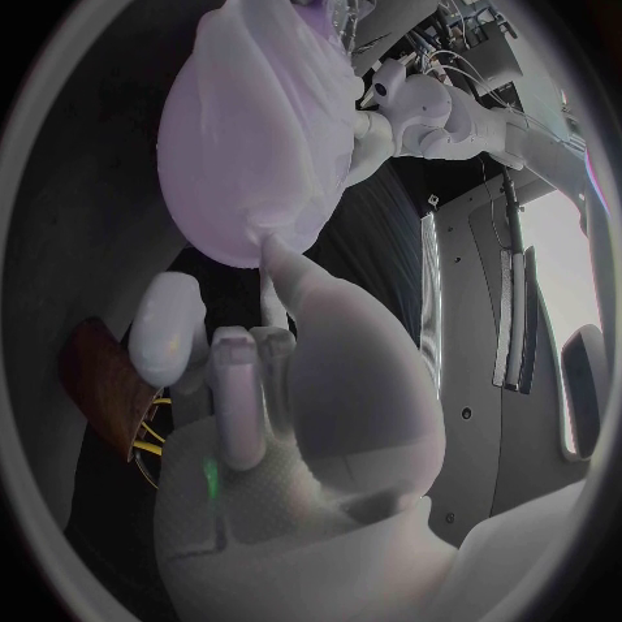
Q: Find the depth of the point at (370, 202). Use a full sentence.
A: The picture puts the point at (370, 202) at a depth of 127 cm.
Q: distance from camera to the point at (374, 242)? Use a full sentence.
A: Measured from the camera, the point at (374, 242) is 118 cm away.
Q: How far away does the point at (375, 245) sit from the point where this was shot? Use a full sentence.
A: The range from the camera to the point at (375, 245) is 118 cm.
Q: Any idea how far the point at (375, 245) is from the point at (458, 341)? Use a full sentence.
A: The Euclidean distance from the point at (375, 245) to the point at (458, 341) measures 98 cm.
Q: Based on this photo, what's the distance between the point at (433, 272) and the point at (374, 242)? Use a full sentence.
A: The Euclidean distance from the point at (433, 272) to the point at (374, 242) measures 105 cm.
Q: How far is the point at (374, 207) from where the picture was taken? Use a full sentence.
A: The distance from the camera to the point at (374, 207) is 129 cm.
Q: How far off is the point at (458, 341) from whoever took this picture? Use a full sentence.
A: Measured from the camera, the point at (458, 341) is 118 cm away.
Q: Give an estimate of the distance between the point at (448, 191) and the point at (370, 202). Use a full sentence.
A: In the real scene, the point at (448, 191) and the point at (370, 202) are separated by 171 cm, point to point.
